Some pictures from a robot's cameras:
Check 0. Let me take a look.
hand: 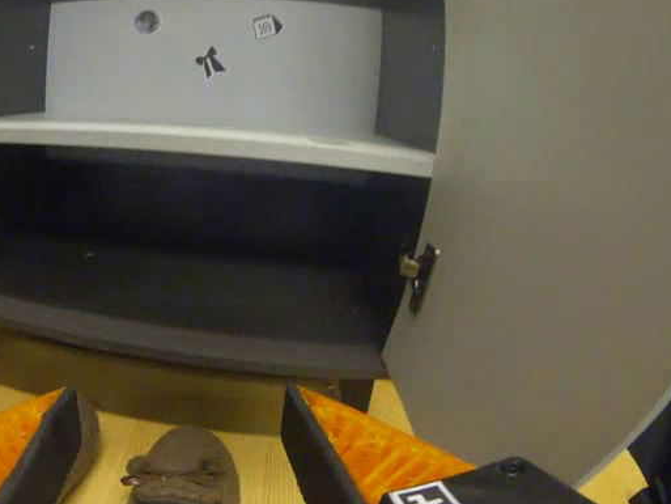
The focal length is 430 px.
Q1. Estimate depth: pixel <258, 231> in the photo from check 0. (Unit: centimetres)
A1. 57.0 cm.

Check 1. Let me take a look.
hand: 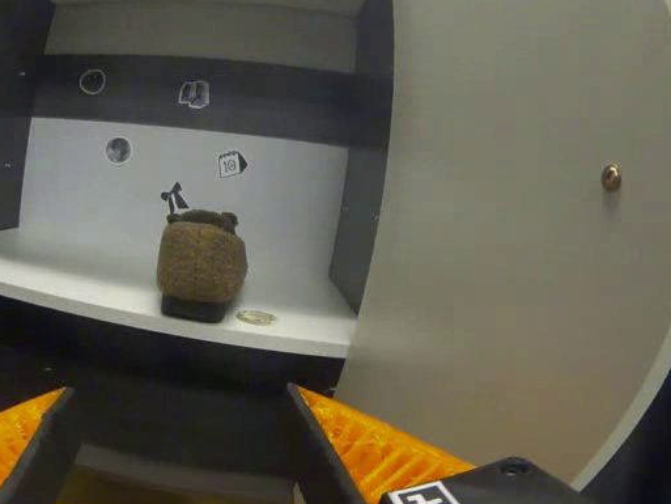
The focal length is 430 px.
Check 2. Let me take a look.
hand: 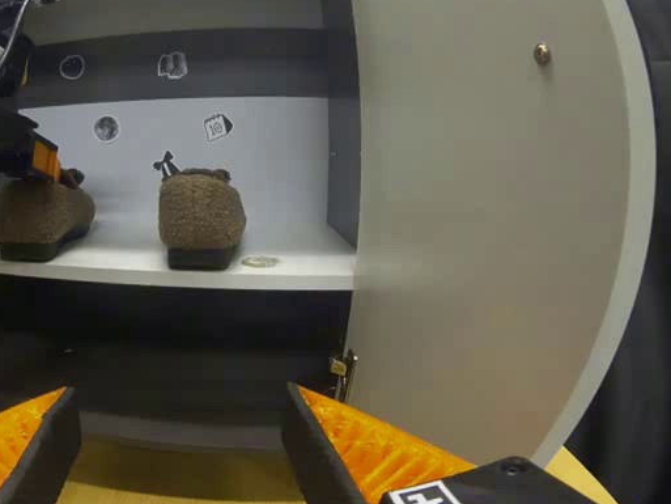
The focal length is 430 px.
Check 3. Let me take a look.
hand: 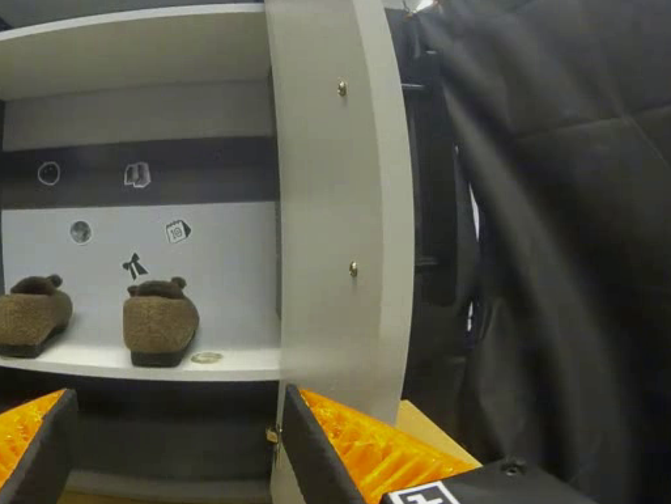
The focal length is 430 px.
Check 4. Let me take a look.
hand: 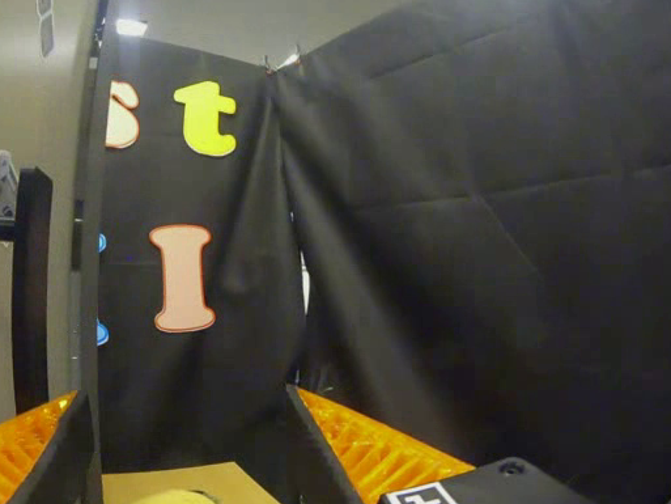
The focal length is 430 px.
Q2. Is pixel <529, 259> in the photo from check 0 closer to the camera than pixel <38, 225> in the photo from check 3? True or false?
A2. True.

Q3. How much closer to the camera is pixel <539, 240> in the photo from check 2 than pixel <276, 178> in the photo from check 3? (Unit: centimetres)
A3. 52.5 cm.

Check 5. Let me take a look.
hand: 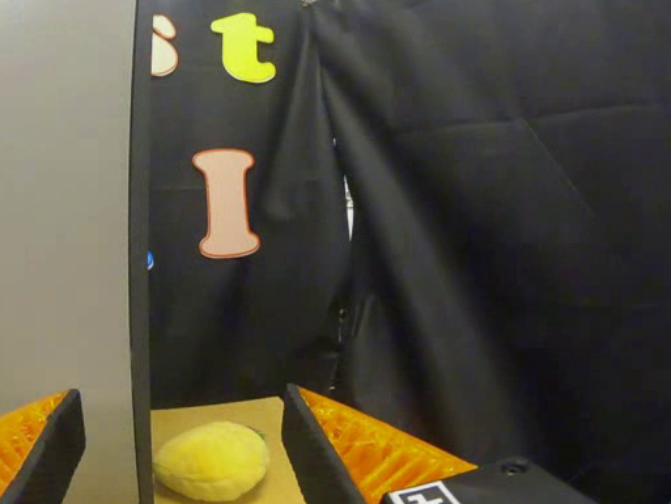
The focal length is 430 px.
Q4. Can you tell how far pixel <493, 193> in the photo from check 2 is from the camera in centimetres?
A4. 18.1 cm.

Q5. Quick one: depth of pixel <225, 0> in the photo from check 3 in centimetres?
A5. 57.8 cm.

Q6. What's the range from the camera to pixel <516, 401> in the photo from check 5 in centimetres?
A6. 73.9 cm.

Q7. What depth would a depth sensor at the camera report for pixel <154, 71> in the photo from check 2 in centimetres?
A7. 51.7 cm.

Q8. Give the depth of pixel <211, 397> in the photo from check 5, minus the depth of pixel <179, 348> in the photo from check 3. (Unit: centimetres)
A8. 78.8 cm.

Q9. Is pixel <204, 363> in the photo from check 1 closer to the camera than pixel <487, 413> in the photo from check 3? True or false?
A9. True.

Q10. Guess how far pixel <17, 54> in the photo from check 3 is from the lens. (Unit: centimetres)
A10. 37.7 cm.

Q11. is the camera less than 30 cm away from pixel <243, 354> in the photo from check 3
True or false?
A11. False.

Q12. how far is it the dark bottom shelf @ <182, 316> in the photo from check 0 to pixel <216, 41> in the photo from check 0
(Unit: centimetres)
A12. 41.8 cm.

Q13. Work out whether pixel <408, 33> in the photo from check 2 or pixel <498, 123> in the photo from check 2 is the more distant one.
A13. Pixel <408, 33> in the photo from check 2.

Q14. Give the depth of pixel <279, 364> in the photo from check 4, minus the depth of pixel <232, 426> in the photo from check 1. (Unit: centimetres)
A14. 75.1 cm.

